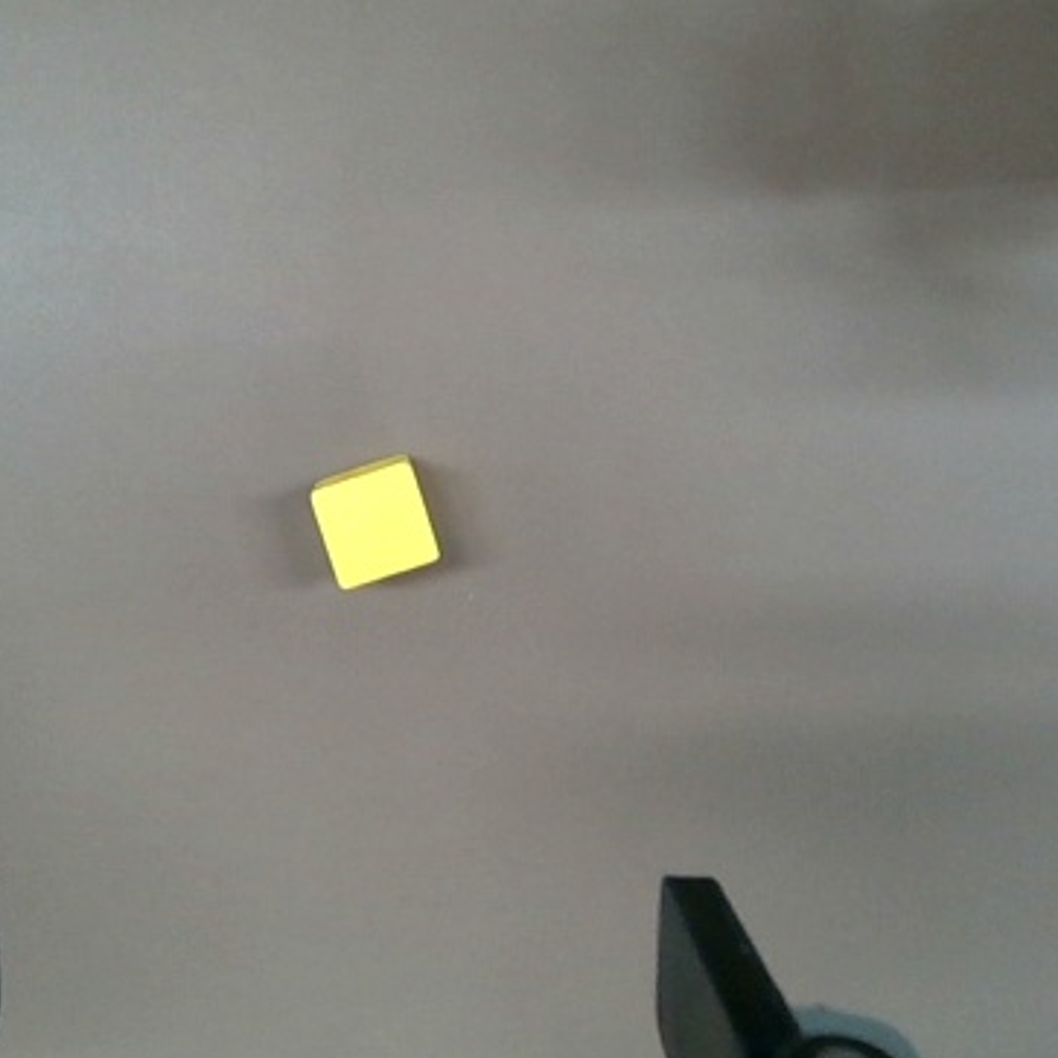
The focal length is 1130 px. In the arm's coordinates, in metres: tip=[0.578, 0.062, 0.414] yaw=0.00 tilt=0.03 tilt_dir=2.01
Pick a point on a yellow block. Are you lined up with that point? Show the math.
Yellow block: at (368, 511)
Going straight down, the gripper lands at: (393, 555)
Offset right in the picture: about -0.011 m
Offset up in the picture: about 0.021 m
Picture right, in the arm's axes = (cos(yaw), sin(yaw)) = (cos(0.00), sin(0.00)) = (1.000, 0.000)
Picture up, in the arm's axes = (-sin(yaw), cos(yaw)) = (0.000, 1.000)
Move = offset right * picture right + offset up * picture up = -0.011 * (1.000, 0.000) + 0.021 * (0.000, 1.000) = (-0.011, 0.021) m
Target = tip + move = (0.578, 0.062) + (-0.011, 0.021) = (0.567, 0.083) m
Length of the move = sqrt((-0.011)^2 + 0.021^2) = 0.024 m
Lined up (within 0.02 m)? 0.024 >= 0.02, so no
